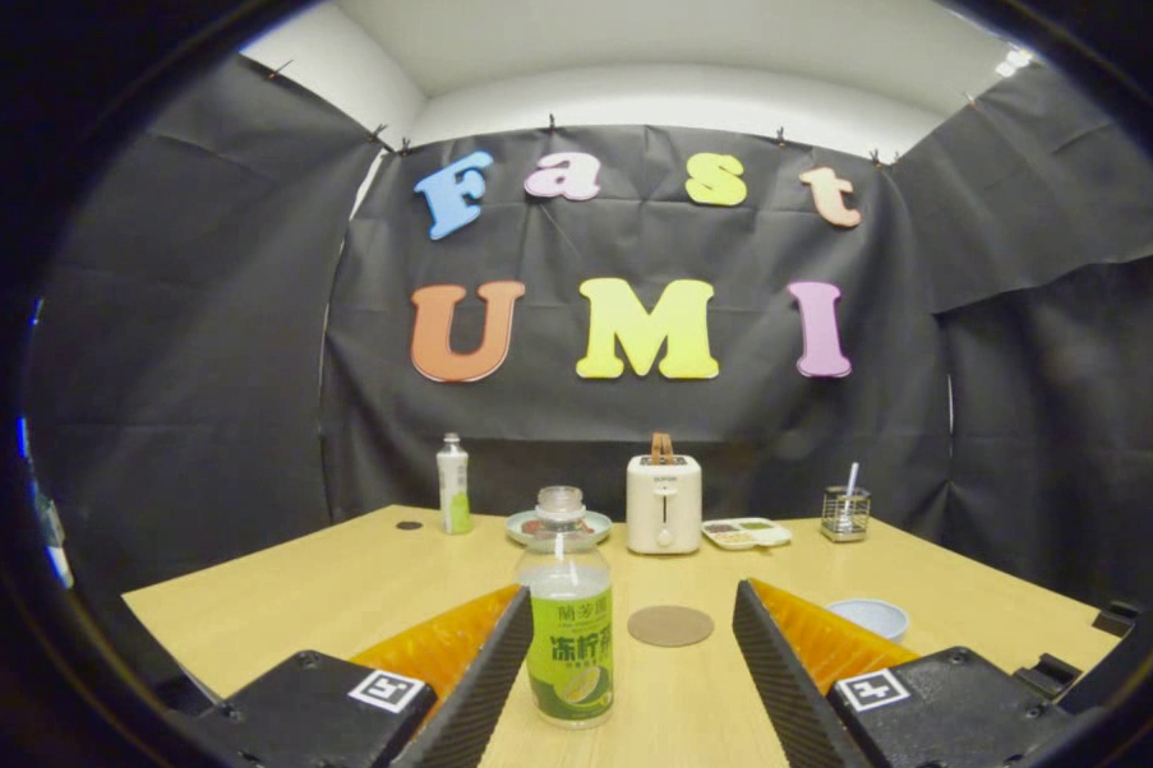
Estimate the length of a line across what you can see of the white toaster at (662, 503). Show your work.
Physical size ≈ 12.4 cm
Opposite edges: (626, 503), (700, 503)
Apparent size = 700 - 626 = 74 px
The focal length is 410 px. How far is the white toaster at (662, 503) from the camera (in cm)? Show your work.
Depth = focal length × physical size / apparent size = 410 × 12.4 / 74 = 68.7 cm
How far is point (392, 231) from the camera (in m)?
0.960
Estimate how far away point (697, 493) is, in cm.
68.9
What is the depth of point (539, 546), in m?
0.226
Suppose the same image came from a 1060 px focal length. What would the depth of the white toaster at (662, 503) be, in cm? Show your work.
Depth = focal length × physical size / apparent size = 1060 × 12.4 / 74 = 177.6 cm
